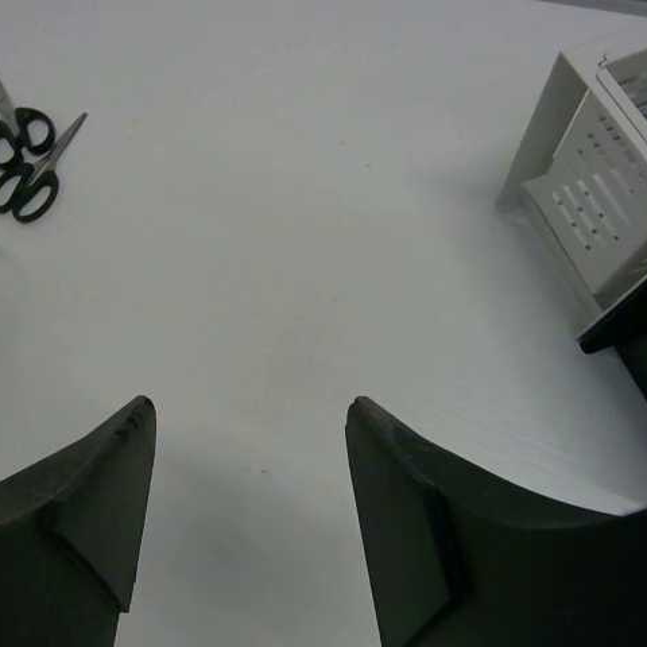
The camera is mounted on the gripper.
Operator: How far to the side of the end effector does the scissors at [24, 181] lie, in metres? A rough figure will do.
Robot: Probably 0.19 metres left.
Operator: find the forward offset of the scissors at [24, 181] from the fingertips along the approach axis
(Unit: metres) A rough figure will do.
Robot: Approximately 0.31 metres.
